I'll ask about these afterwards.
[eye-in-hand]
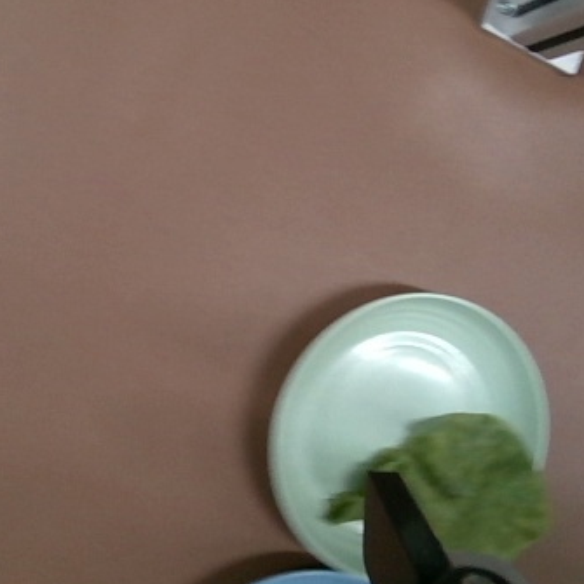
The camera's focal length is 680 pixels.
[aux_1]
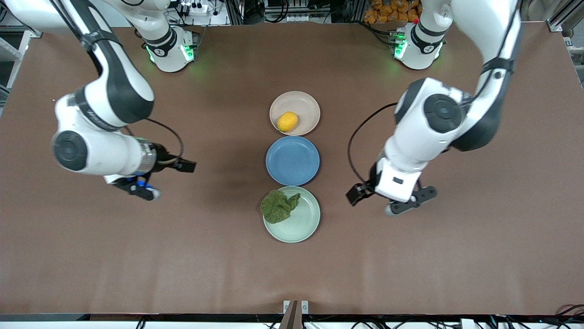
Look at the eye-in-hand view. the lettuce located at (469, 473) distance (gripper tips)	14 in
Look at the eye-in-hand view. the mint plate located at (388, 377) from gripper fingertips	13 in
